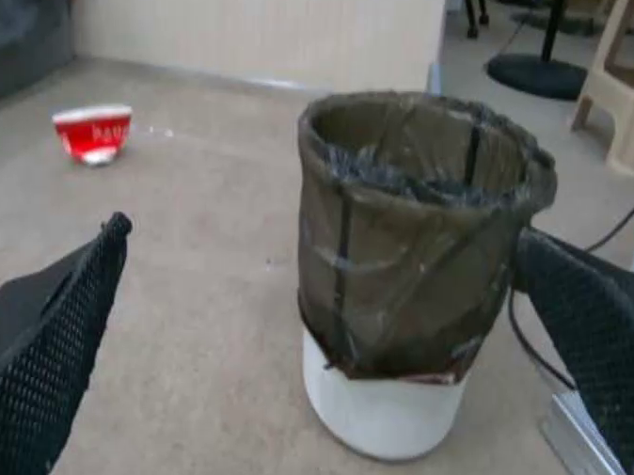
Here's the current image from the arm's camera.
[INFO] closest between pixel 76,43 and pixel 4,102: pixel 4,102
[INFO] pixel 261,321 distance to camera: 66.1 cm
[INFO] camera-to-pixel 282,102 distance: 137.3 cm
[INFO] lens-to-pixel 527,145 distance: 49.2 cm
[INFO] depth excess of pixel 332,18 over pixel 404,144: 81.5 cm
